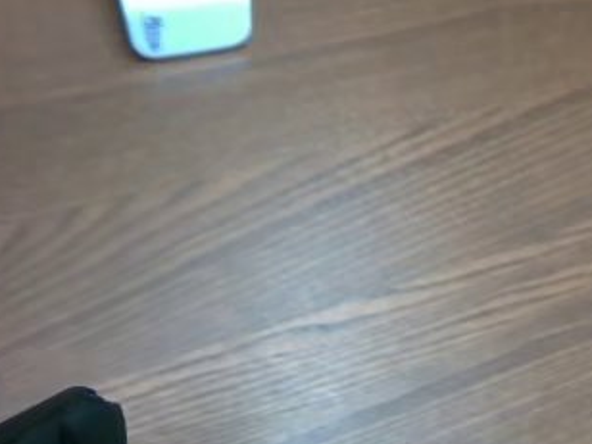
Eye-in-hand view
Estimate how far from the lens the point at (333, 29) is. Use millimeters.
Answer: Approx. 531 mm
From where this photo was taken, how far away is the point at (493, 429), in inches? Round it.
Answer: Approx. 17 in
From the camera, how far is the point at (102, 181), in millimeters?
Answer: Approx. 465 mm
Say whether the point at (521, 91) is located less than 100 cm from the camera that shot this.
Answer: Yes
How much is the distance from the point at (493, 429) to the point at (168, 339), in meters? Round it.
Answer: Approx. 0.23 m
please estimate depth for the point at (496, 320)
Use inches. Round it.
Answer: Approx. 18 in
